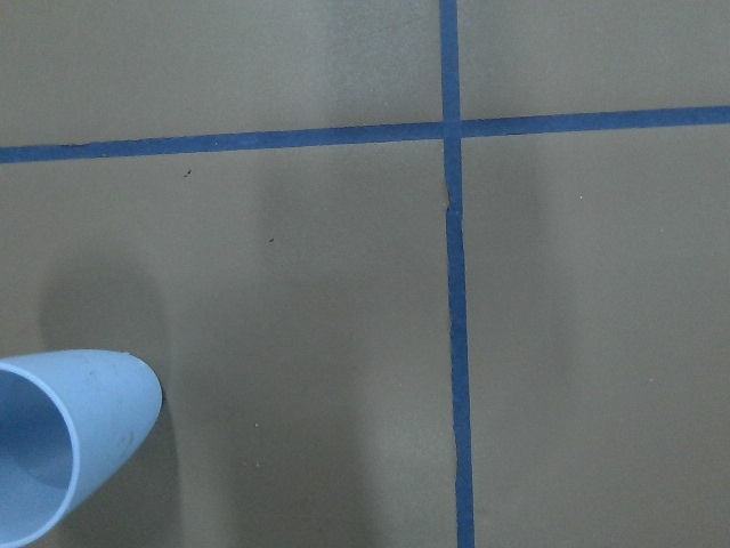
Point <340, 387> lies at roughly 31.4 cm from the camera.
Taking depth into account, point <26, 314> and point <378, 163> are 23.5 cm apart.
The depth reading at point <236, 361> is 31.8 cm.
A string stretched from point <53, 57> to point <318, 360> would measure 24.7 cm.
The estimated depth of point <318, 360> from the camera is 31.5 cm.
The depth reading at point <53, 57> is 32.2 cm.
